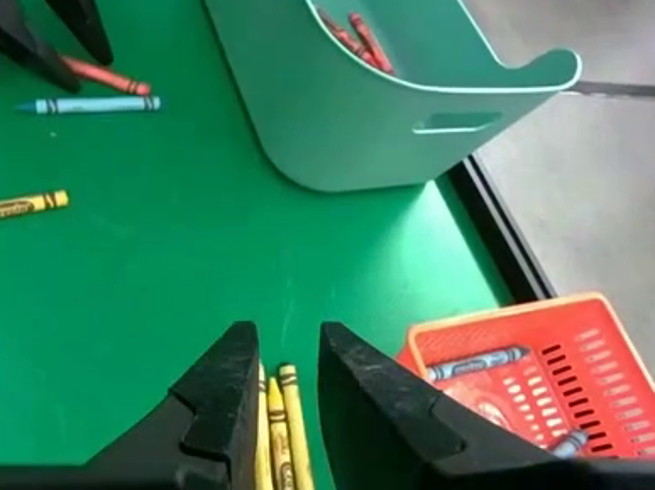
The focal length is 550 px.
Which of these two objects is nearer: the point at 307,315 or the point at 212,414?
the point at 212,414

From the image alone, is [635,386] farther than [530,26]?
No

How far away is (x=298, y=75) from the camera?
30.2cm

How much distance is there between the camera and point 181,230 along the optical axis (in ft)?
1.04

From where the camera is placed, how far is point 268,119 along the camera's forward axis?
1.154 ft

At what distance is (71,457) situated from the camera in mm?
233

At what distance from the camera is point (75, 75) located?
33.7cm

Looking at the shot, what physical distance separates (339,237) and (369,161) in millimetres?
54

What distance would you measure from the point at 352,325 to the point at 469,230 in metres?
0.14

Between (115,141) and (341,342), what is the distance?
278mm

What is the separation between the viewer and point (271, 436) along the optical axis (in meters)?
0.28

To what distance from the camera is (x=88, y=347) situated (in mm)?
260

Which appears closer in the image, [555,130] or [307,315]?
[307,315]

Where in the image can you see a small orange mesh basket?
(545,374)

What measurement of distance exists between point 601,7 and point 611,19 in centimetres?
8.5

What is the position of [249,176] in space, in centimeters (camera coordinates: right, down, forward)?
(-5.2, -4.5, 35.9)

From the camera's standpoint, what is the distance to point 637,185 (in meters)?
2.28

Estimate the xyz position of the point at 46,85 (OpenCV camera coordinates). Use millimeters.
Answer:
(-175, -100, 324)
